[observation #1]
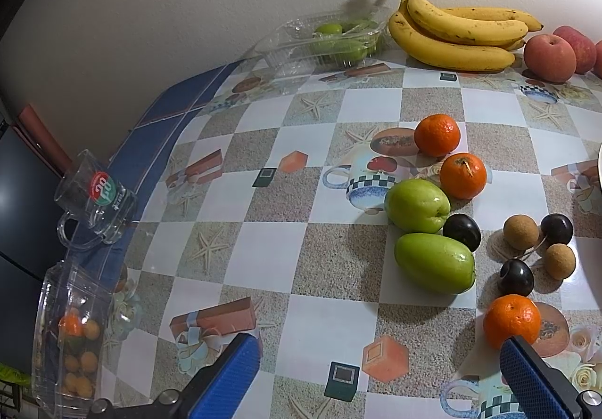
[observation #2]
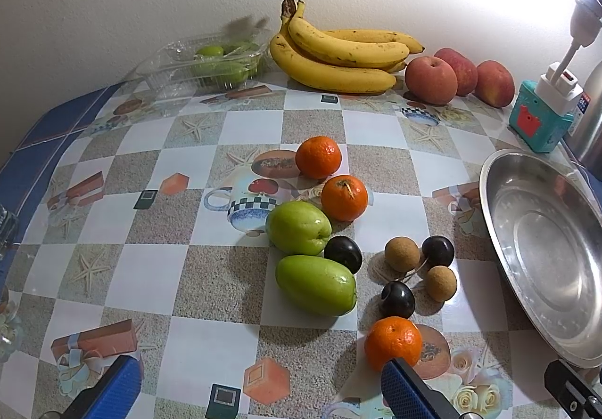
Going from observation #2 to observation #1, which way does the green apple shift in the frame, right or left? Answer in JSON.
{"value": "right"}
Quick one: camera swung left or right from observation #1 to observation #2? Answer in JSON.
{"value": "right"}
